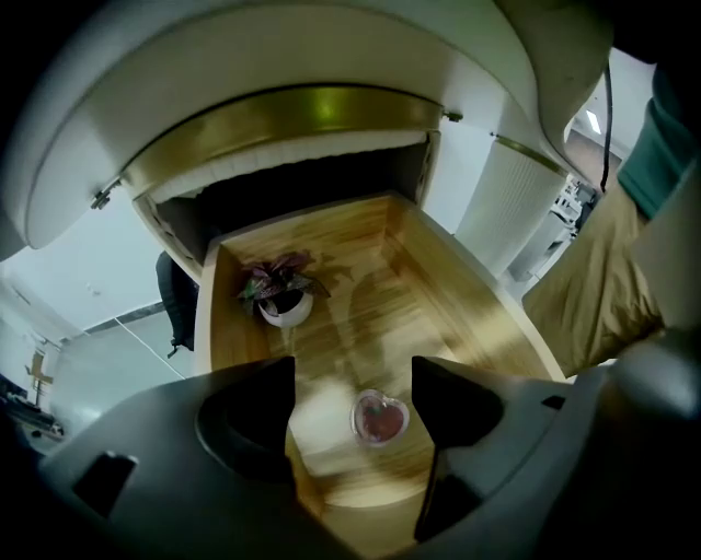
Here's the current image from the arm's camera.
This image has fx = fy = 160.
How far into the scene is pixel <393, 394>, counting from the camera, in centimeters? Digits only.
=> 14.9
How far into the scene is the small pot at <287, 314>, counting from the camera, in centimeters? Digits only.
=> 15.8
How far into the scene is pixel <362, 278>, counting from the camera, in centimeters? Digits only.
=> 23.1
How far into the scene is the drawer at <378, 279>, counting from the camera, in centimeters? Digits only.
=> 23.0
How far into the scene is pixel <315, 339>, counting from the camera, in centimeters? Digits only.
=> 18.2
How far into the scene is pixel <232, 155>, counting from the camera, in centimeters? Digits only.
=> 6.4
